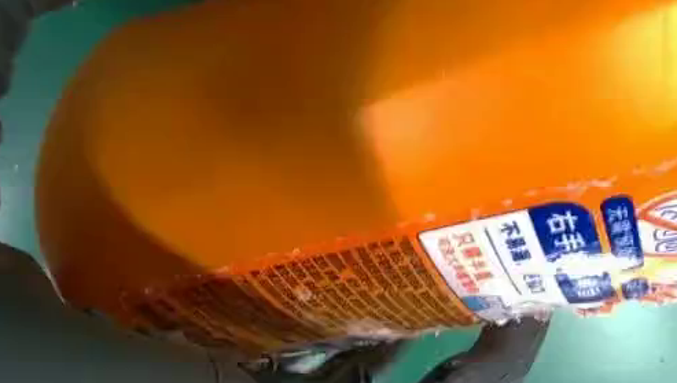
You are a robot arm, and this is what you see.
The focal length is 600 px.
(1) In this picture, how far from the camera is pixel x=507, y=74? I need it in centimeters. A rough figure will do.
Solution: about 8 centimeters
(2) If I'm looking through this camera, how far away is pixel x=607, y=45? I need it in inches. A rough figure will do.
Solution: about 3 inches
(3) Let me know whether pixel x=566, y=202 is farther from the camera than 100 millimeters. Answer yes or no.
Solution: no
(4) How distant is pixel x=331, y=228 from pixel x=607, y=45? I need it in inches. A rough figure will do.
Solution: about 2 inches
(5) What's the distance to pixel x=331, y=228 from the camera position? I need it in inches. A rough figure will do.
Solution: about 4 inches
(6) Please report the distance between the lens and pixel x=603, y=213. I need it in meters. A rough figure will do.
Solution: about 0.08 meters
